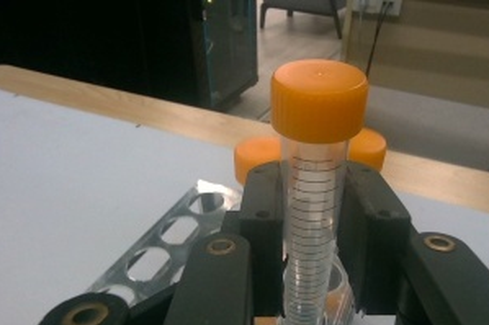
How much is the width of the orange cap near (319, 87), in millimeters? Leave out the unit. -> 18
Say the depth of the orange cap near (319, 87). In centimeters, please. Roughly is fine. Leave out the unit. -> 6
